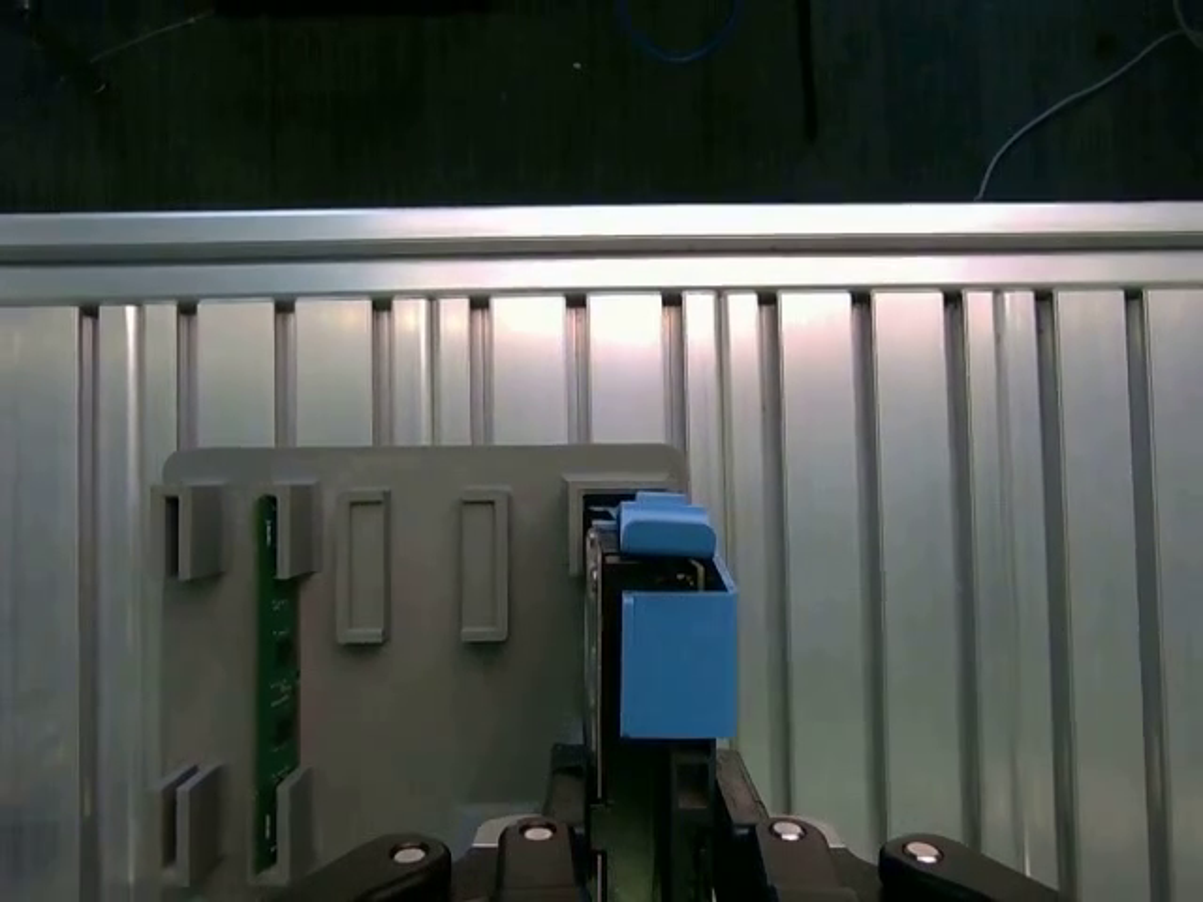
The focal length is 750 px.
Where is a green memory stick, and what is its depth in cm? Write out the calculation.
Position in the image: (277, 698)
Opposite edges: (276, 498), (276, 865)
Apparent size = 865 - 498 = 367 px
Actual size ~ 13.4 cm
Distance = focal length * actual size / apparent size = 750 * 13.4 / 367 = 27.4 cm
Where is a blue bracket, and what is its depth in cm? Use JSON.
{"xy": [673, 658], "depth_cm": 12.4}
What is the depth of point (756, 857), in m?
0.108
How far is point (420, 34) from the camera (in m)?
1.121
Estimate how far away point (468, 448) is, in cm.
29.3
